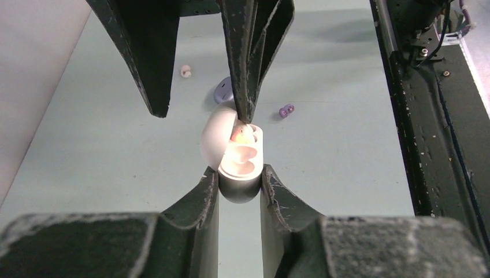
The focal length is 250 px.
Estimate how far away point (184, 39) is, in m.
0.573
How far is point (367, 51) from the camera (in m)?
0.497
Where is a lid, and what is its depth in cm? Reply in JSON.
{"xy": [218, 128], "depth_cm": 13.7}
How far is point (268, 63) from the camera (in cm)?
16.0
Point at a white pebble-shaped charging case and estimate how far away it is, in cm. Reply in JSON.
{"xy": [233, 158], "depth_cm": 13.1}
